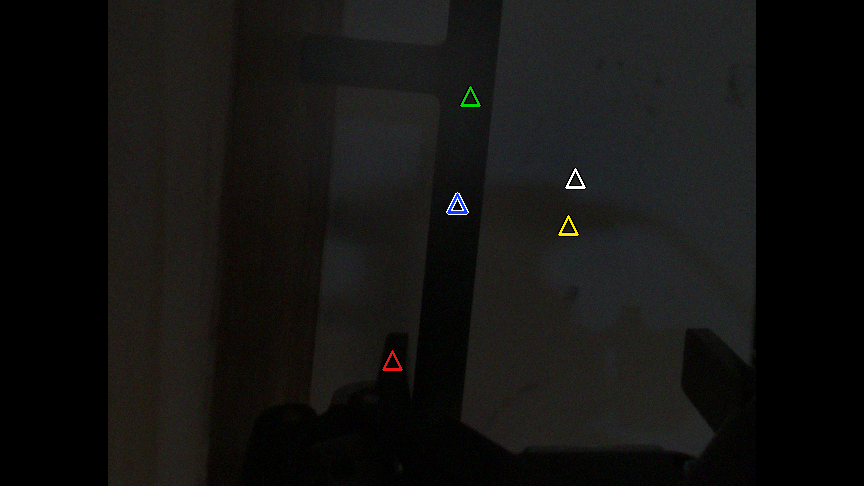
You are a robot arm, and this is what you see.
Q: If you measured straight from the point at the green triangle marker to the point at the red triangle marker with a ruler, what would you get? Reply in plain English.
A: Taking depth into account, the point at the green triangle marker and the point at the red triangle marker are 0.071 m apart.
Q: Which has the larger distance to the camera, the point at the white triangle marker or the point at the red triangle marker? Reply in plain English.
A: Measured from the camera, the farther of the point at the white triangle marker and the point at the red triangle marker is the point at the white triangle marker.
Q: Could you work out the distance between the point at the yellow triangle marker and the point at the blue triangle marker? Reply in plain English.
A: The point at the yellow triangle marker and the point at the blue triangle marker sit about 0.090 m from each other.
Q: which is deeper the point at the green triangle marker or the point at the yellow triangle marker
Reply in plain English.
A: When the point at the green triangle marker and the point at the yellow triangle marker are compared by camera distance, the farther is the point at the yellow triangle marker.
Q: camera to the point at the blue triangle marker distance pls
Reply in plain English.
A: The camera is separated from the point at the blue triangle marker by 0.162 m.
